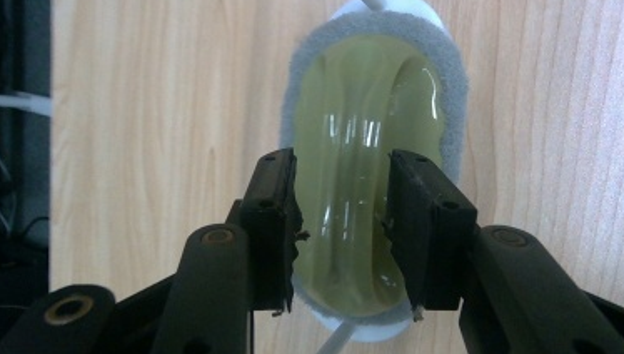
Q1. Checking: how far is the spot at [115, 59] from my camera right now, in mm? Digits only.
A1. 275

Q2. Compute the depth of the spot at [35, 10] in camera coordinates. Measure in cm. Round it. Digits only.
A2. 144

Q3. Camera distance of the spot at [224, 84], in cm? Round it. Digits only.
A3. 23

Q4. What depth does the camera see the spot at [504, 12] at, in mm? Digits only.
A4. 163

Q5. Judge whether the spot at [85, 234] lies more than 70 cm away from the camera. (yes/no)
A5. no

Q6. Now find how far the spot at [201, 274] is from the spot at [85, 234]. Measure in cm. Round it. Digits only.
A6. 31

